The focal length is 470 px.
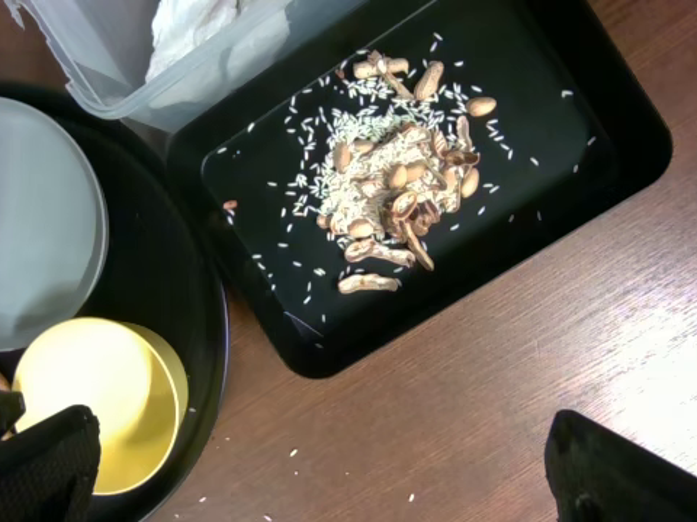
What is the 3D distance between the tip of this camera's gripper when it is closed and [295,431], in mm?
264

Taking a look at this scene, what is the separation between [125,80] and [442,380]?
0.305 meters

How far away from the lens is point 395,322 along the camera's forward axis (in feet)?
1.081

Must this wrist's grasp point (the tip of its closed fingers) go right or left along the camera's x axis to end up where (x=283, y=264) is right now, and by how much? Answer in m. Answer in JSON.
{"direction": "left", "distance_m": 0.041}

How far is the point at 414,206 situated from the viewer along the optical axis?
0.321 meters

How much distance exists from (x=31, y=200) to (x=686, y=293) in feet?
1.536

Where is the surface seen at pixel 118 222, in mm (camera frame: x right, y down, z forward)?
(-171, -29, 340)

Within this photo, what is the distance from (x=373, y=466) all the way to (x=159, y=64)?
318mm

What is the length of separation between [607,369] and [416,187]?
0.177m

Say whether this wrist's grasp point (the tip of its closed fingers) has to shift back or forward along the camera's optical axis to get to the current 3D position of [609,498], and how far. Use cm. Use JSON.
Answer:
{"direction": "back", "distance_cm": 1.7}

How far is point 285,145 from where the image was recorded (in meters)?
0.333

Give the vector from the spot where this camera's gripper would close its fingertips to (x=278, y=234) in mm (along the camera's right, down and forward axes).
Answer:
(-45, -54, 241)

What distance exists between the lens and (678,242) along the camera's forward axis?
320 mm

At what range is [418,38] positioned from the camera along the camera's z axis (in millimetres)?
324

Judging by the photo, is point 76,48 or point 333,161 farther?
point 333,161

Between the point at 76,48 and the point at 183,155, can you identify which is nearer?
the point at 76,48

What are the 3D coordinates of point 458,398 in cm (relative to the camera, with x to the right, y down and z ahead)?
(7.6, 9.5, 33.3)

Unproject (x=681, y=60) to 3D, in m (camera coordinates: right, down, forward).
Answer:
(0.215, -0.130, 0.315)

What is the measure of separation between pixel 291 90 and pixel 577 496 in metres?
0.300

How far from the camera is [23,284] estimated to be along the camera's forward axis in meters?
0.346

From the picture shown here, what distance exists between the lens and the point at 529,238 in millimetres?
324

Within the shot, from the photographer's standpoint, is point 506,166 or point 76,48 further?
point 506,166

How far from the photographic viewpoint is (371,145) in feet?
1.073

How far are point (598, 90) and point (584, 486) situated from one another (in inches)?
11.56

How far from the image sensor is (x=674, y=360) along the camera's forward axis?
0.323 metres
